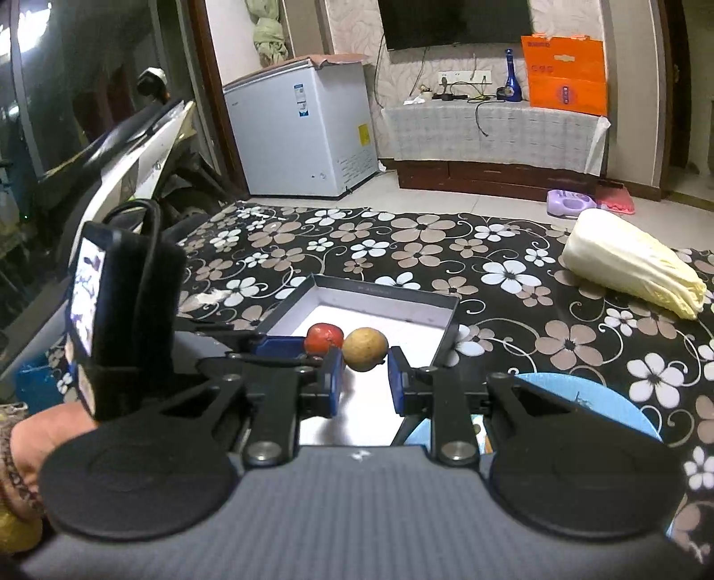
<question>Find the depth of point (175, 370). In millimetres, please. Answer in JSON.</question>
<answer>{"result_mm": 133}</answer>
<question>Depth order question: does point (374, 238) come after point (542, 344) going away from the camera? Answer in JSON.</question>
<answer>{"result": true}</answer>
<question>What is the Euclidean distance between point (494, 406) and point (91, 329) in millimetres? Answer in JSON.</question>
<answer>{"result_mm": 141}</answer>
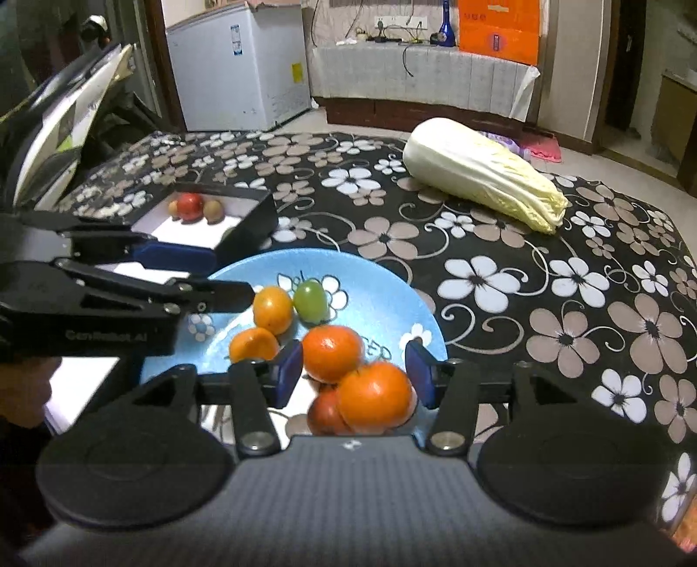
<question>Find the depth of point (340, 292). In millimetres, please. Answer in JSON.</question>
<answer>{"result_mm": 254}</answer>
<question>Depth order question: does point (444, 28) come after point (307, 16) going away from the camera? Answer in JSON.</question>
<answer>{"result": false}</answer>
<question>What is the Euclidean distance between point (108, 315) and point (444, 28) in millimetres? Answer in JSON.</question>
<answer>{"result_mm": 1967}</answer>
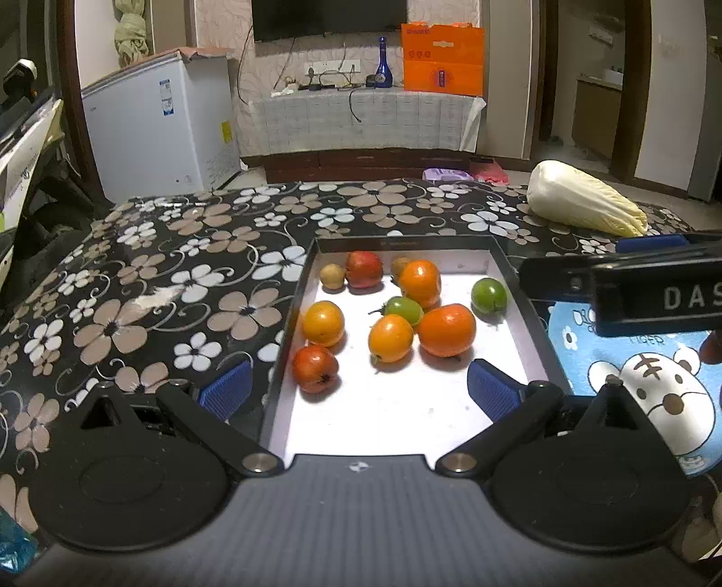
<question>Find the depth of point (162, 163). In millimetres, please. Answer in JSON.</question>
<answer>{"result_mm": 1535}</answer>
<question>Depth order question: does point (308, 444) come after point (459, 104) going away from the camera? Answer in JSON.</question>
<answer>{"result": false}</answer>
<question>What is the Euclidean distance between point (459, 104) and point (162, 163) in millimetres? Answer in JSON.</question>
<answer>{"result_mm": 1602}</answer>
